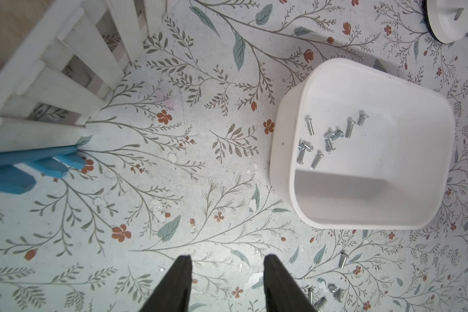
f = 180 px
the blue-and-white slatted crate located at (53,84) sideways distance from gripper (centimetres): 9.8 left
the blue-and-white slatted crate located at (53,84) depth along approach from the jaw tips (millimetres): 46
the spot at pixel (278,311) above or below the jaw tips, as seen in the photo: below
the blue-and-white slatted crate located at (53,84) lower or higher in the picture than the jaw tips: higher
